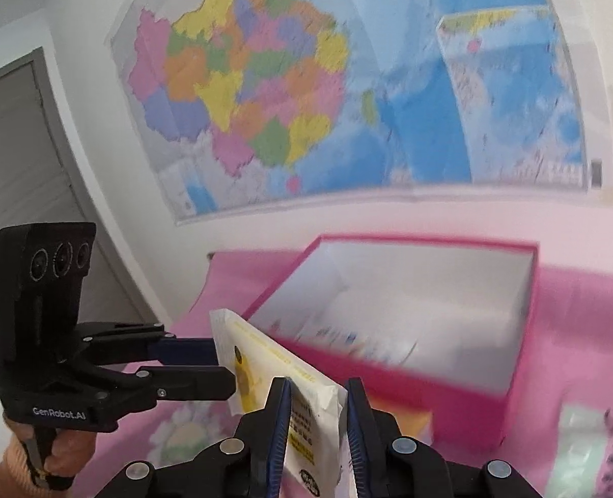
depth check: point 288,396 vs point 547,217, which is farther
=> point 547,217
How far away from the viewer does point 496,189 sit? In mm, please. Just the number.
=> 297
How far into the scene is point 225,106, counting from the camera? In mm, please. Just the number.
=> 494
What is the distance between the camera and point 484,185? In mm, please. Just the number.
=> 303
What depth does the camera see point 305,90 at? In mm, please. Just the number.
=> 386
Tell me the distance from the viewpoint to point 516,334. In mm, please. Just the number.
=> 270
